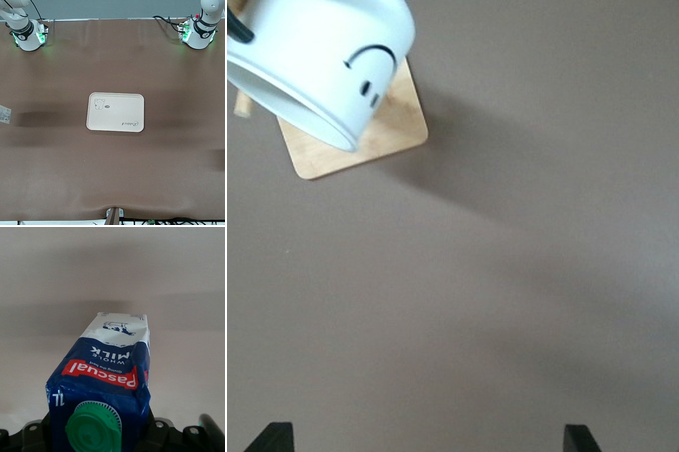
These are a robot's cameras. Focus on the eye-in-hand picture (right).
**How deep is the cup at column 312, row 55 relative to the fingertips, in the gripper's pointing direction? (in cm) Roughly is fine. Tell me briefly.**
9 centimeters more.

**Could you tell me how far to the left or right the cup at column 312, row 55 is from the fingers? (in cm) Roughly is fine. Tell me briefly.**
Roughly 7 centimeters left.

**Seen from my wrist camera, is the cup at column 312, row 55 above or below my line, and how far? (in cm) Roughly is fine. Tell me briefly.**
17 centimeters up in the tool frame.

